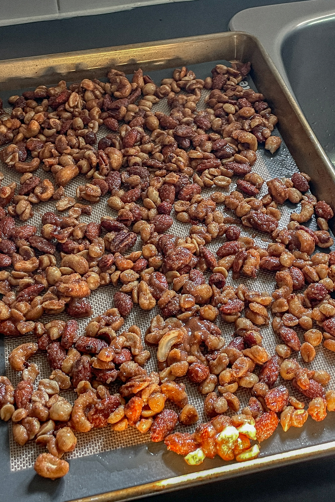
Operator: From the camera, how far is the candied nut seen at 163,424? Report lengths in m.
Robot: 0.450
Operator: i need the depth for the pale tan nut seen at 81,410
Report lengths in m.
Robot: 0.453
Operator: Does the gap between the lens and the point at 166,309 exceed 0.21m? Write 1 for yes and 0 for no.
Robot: 1
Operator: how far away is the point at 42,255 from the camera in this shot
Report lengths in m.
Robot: 0.542
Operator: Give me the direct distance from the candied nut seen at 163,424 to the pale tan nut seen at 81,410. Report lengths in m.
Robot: 0.055
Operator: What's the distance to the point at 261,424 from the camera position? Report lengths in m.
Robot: 0.450
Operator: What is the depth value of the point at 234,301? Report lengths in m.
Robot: 0.510
